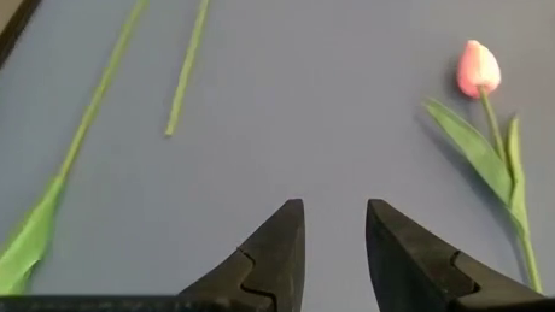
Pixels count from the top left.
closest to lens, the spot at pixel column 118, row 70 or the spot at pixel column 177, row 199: spot at pixel column 177, row 199
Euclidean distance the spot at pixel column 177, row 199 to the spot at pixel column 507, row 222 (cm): 21.9
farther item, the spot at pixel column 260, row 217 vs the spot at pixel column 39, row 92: spot at pixel column 39, row 92
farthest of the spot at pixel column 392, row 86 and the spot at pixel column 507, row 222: spot at pixel column 392, row 86
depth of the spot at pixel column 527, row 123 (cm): 28.9
